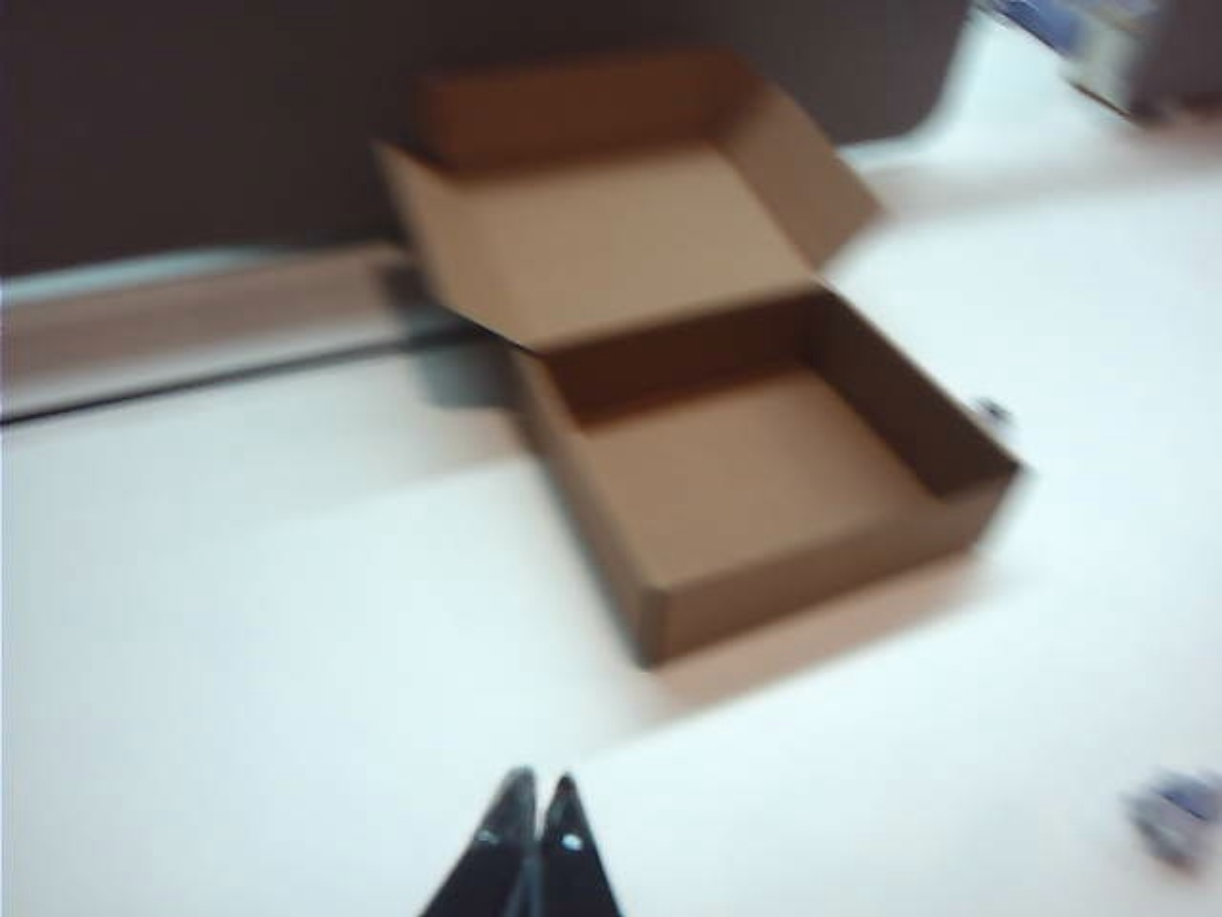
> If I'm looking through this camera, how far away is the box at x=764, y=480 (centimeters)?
50.3 cm
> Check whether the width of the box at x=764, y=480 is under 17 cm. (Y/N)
N
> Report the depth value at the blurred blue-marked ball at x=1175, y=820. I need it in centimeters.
36.5 cm
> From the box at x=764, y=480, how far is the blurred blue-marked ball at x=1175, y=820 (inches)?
9.7 in
